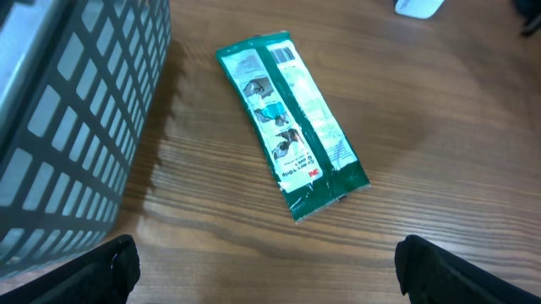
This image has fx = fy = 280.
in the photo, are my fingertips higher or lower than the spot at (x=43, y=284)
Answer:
higher
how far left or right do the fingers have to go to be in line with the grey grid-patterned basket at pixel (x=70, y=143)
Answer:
left 14.1 cm
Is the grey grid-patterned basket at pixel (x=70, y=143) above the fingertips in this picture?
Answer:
yes
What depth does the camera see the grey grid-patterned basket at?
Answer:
19.1 cm
